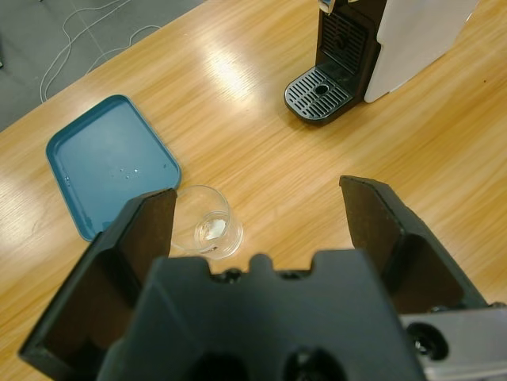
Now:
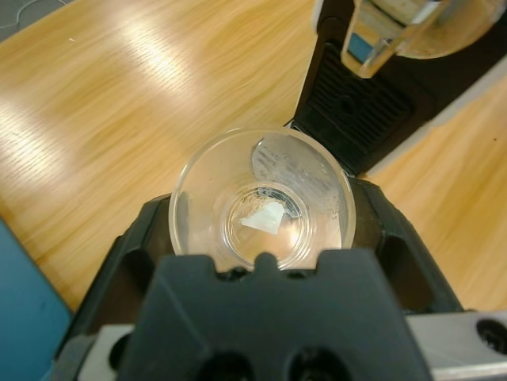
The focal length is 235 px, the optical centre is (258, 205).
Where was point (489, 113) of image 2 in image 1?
[482, 63]
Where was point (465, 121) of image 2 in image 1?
[458, 68]
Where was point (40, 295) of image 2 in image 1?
[163, 161]
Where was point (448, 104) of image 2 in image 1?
[379, 24]
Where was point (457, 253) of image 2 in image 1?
[434, 154]
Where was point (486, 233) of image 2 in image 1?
[464, 143]
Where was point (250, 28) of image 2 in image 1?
[295, 19]
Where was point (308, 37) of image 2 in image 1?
hidden
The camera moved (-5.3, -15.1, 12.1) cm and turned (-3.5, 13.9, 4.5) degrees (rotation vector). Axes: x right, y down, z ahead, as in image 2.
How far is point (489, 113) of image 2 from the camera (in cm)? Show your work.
Match in image 1: (482, 63)
Lens distortion: too large to triangulate
Estimated depth ≈ 28.6 cm
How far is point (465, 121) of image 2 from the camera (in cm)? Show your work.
Match in image 1: (458, 68)
Lens distortion: small
Corrected for the turn = (458, 68) rotated by (3.5, -13.9, -4.5) degrees = (370, 59)
Disparity in x = 370 - 465 = -95 px
Pixels from centre = 370 - 258 = 112 px
Depth = (focal length × move right - pixels from centre × move ahead) / disparity = (235 × (-5.3) - 112 × 12.1) / (-95) = (-1245.5 - 1355.2) / (-95) = -2600.7 / (-95) = 27.4 cm
